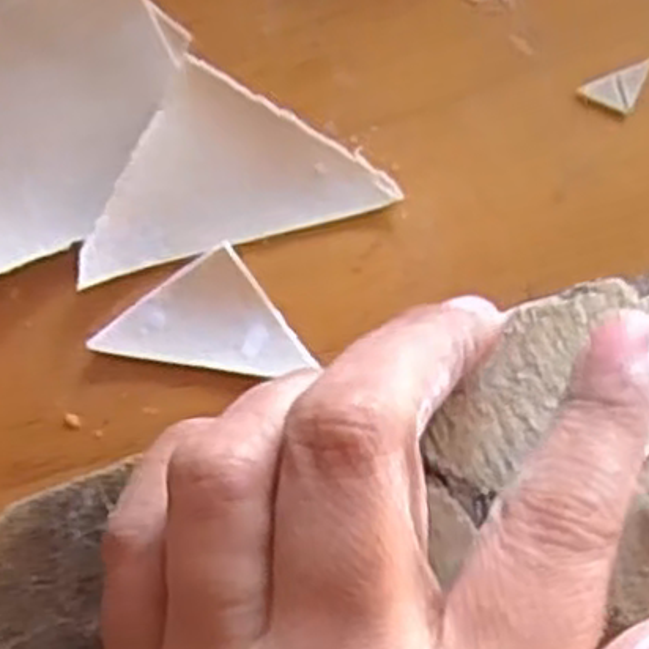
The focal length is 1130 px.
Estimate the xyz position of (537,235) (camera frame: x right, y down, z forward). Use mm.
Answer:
(41, -17, 232)

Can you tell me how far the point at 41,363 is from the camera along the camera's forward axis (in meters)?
0.22

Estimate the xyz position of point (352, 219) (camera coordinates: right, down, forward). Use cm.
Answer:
(0.5, -2.0, 22.7)

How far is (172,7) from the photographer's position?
0.754 feet

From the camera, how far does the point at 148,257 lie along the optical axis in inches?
8.66

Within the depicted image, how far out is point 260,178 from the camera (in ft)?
0.74

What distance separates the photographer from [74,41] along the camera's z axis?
0.23m

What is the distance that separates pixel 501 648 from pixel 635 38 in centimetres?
13.2

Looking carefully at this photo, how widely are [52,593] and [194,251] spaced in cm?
7.1

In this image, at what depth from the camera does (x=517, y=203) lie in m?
0.23

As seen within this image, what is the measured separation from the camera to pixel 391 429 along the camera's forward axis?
6.57 inches

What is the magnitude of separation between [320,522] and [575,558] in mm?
39

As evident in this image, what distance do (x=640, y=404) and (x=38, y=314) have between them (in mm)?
110

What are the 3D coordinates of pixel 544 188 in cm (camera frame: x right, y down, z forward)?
(4.2, -2.6, 23.4)

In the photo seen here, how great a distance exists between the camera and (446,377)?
183mm

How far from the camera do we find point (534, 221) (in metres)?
0.23
